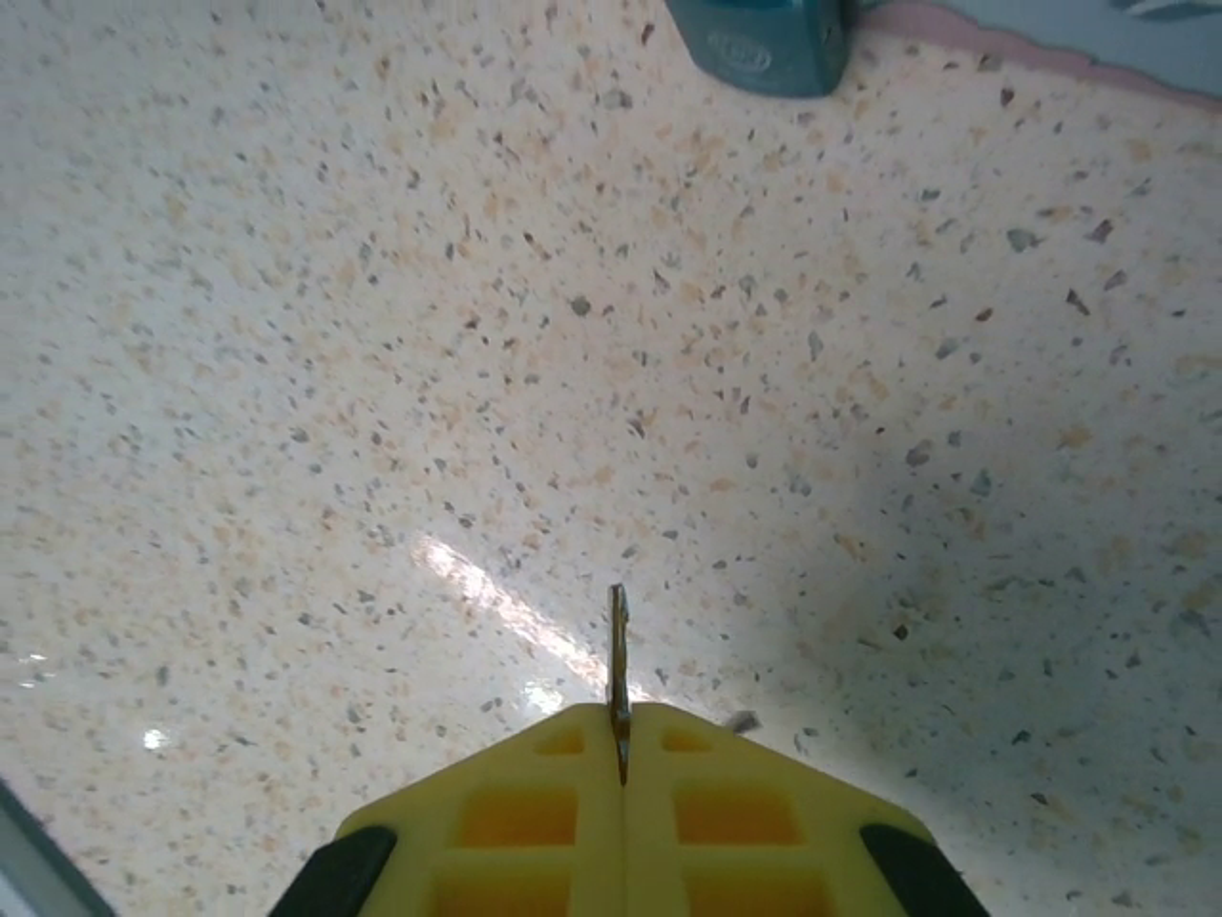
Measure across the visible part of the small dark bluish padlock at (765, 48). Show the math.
True size ~ 2.4 cm
Opposite edges: (688, 48), (846, 48)
Size in pixels = 846 - 688 = 158 px
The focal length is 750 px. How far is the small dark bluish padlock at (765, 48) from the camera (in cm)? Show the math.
Depth = focal length * true size / size in pixels = 750 * 2.4 / 158 = 11.4 cm
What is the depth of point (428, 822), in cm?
6.5
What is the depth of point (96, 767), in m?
0.191
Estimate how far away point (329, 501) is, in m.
0.159
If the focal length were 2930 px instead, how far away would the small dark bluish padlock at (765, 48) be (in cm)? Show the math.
Depth = focal length * true size / size in pixels = 2930 * 2.4 / 158 = 44.5 cm
